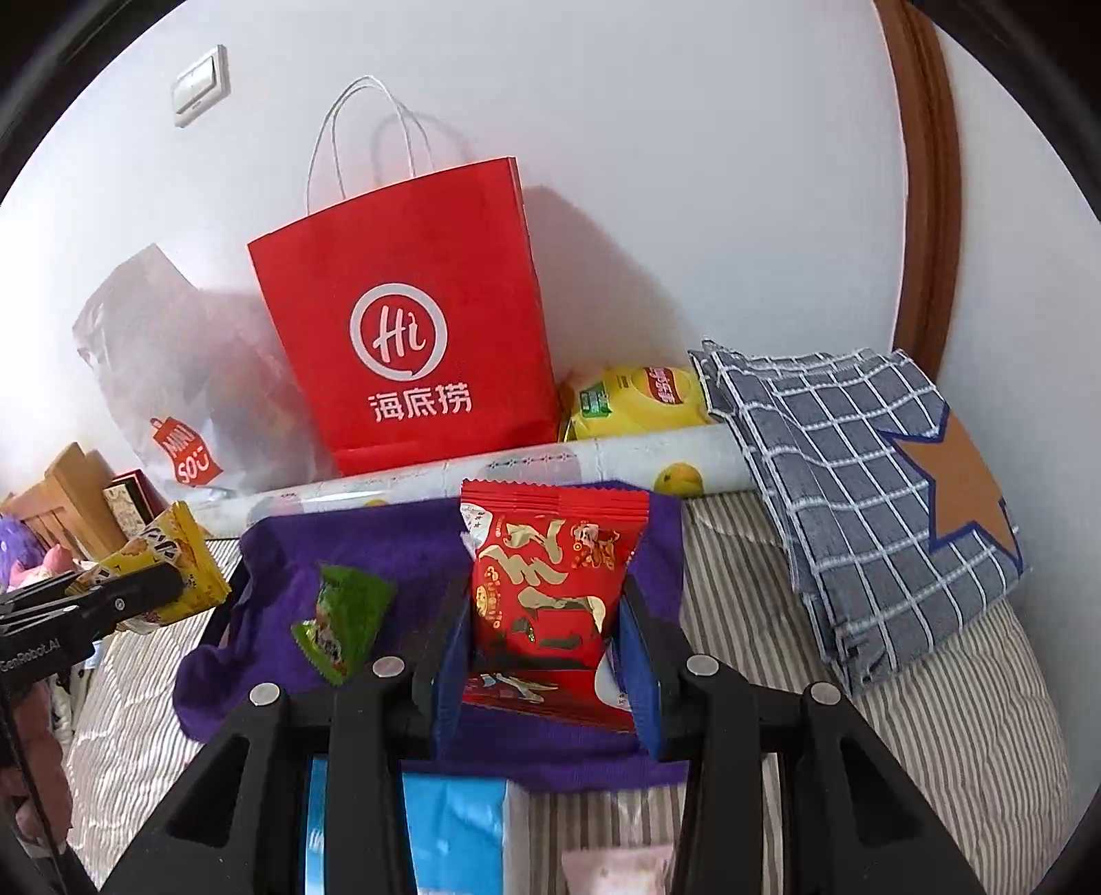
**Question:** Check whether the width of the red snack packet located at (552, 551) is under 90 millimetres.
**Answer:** yes

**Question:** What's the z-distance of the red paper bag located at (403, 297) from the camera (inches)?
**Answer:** 11.4 inches, roughly.

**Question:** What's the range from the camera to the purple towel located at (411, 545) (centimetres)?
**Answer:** Close to 33.2 centimetres.

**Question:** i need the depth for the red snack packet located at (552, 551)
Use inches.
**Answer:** The red snack packet located at (552, 551) sits about 4.1 inches away.

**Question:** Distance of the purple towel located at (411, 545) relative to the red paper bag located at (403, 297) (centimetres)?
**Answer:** Somewhere around 19.7 centimetres.

